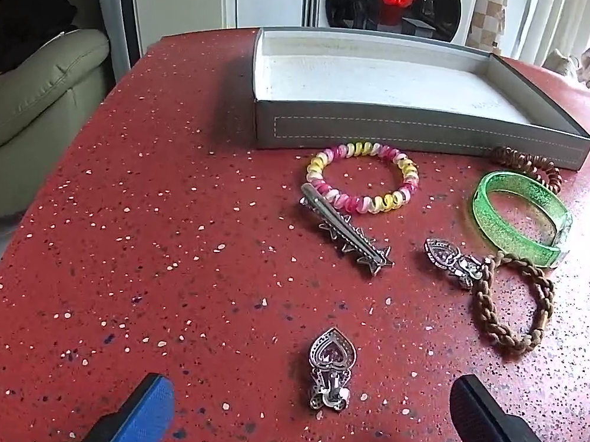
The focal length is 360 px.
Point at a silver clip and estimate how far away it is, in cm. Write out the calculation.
Position in the image: (331, 352)
Edge pixels: (311, 367), (351, 370)
Size in the image = sqrt((351 - 311)^2 + (370 - 367)^2) = 40 px
Actual size ≈ 1.6 cm
Distance = focal length * actual size / size in the image = 360 * 1.6 / 40 = 14.4 cm
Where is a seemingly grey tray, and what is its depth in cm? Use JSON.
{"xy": [324, 87], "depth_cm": 29.7}
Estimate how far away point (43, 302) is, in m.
0.154
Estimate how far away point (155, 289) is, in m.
0.163
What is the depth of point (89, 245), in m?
0.179
